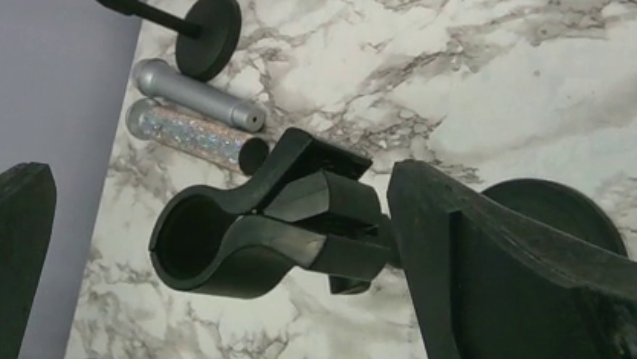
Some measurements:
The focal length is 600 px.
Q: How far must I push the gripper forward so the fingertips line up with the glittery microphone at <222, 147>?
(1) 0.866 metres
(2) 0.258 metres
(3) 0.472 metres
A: 2
